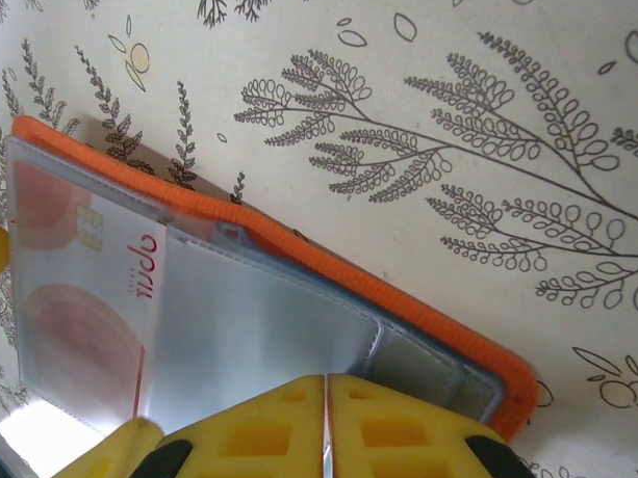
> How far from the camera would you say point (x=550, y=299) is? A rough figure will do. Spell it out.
Seventy millimetres
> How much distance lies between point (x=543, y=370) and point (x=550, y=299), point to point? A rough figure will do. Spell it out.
Fourteen millimetres
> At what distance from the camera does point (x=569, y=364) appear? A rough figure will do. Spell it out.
Seventy-one millimetres
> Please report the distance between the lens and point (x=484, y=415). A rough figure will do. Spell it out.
Seventy-eight millimetres
